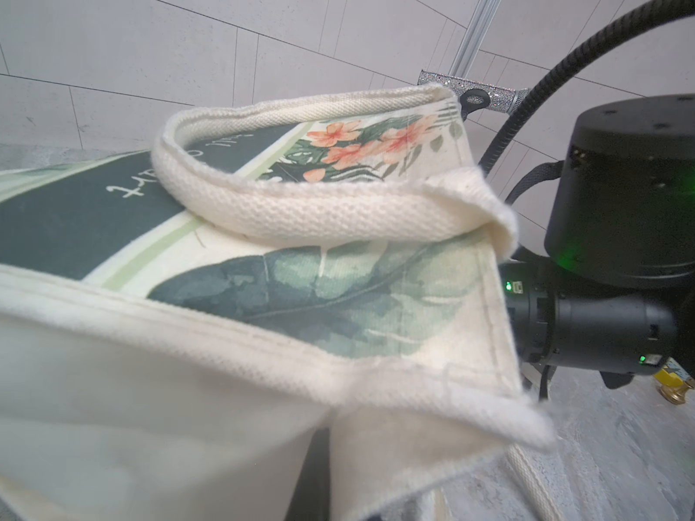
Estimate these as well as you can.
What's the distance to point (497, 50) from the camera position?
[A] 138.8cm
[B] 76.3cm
[B]
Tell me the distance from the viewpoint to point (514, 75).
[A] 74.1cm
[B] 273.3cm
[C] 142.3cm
[A]
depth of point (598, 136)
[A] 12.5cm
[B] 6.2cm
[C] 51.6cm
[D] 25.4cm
[A]
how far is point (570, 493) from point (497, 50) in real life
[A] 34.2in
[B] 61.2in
[A]
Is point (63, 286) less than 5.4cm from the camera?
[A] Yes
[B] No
[B]
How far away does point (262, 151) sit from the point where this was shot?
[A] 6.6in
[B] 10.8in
[A]
